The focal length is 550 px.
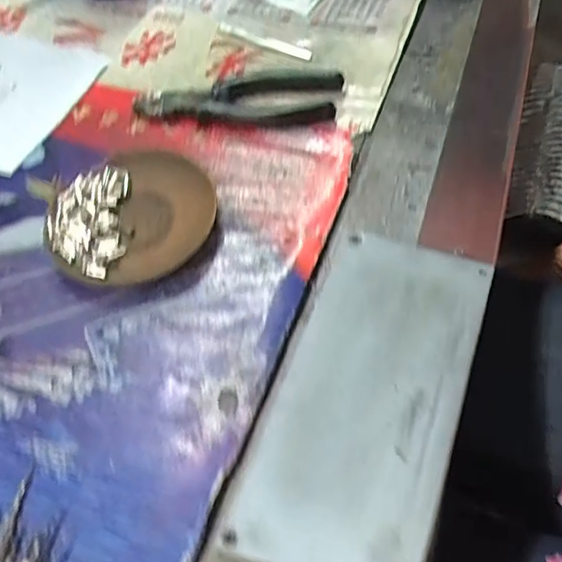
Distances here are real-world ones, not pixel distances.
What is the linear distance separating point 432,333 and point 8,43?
1.528 ft

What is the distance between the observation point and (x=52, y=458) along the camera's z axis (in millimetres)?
298

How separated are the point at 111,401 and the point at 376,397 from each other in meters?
0.150

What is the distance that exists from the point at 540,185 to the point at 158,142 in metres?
0.842

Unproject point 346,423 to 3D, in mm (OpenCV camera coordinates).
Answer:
(34, 75, 287)

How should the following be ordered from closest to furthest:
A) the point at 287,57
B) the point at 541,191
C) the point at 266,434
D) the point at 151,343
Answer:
the point at 266,434 < the point at 151,343 < the point at 287,57 < the point at 541,191

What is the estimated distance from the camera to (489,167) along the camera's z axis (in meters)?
0.389

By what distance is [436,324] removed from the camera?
1.032ft

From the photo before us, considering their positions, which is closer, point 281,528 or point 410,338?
point 281,528

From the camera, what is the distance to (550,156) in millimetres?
1090

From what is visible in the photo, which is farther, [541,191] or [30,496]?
[541,191]

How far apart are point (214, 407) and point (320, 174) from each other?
0.597 feet

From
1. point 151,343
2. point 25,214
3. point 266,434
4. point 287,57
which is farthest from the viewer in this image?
point 287,57

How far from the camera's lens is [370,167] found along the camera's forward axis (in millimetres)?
398

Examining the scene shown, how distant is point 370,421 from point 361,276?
0.306 ft

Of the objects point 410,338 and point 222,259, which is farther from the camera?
point 222,259

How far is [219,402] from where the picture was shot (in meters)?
0.305

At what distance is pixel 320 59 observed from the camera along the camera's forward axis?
0.447 metres

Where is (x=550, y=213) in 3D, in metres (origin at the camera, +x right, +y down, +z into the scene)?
(0.498, -0.125, 1.009)

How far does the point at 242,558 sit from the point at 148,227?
0.215 meters

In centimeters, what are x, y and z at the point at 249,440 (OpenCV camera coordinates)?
(-1.7, 8.5, 29.2)

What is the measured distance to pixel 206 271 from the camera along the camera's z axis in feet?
1.168

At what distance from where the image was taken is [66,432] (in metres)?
0.305
